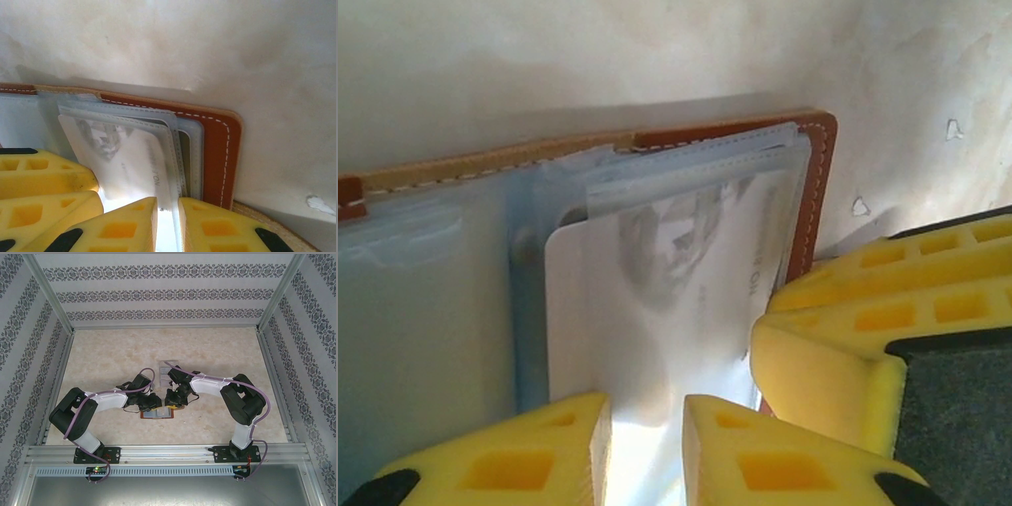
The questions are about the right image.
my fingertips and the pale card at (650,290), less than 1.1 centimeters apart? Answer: No.
